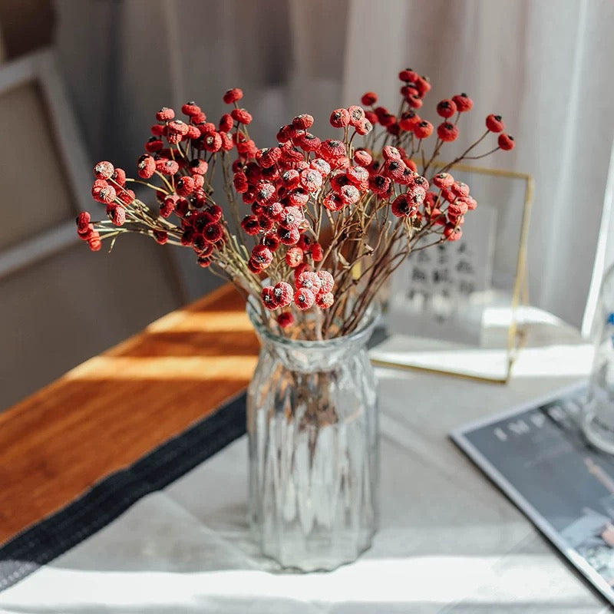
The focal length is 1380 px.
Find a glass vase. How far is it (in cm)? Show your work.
Location: (314, 448)
Endpoints: (311, 570), (314, 342)
Size in the image = sqrt((314 - 311)^2 + (570 - 342)^2) = 228 px
Real size: about 18.0 cm
Depth = focal length * real size / size in the image = 1380 * 18.0 / 228 = 108.9 cm
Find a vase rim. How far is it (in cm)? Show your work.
Location: (317, 344)
Endpoints: (255, 330), (372, 330)
Size in the image = 372 - 255 = 117 px
Real size: about 8.7 cm
Depth = focal length * real size / size in the image = 1380 * 8.7 / 117 = 102.6 cm
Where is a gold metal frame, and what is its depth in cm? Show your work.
Location: (517, 287)
Endpoints: (476, 379), (522, 173)
Size in the image = sqrt((522 - 476)^2 + (379 - 173)^2) = 211 px
Real size: about 20.1 cm
Depth = focal length * real size / size in the image = 1380 * 20.1 / 211 = 131.5 cm
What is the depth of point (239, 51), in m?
1.752
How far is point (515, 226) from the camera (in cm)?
126.2
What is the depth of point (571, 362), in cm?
134.7
